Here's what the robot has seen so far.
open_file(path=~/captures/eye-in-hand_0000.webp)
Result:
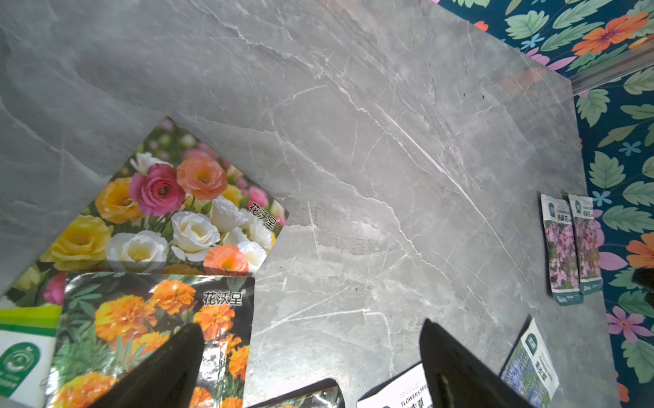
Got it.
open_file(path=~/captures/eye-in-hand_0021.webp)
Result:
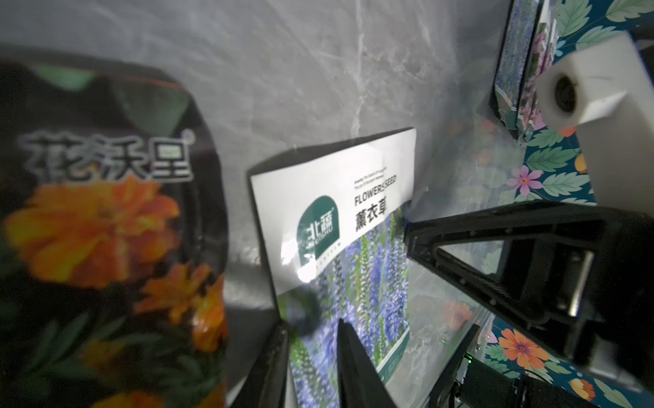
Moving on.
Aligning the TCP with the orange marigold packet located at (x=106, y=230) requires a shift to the left.
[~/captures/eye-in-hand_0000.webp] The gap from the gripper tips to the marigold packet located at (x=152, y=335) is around 12.5 centimetres.
